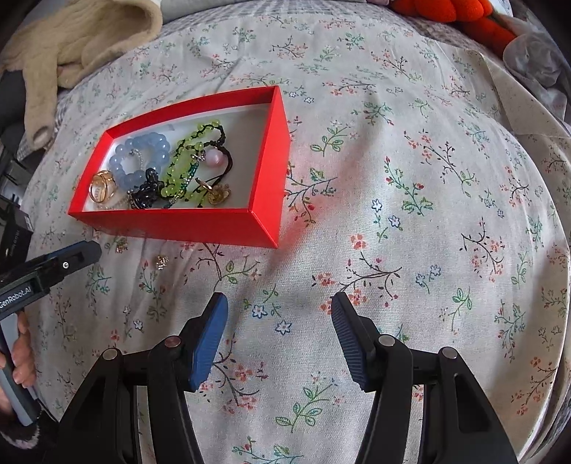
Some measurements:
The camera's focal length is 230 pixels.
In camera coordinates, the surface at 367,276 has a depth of 13.7 cm.
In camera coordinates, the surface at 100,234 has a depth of 17.6 cm.
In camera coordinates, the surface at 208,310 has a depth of 9.6 cm.
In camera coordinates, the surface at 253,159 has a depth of 12.4 cm.
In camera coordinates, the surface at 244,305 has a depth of 13.5 cm.
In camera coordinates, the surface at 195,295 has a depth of 13.9 cm.
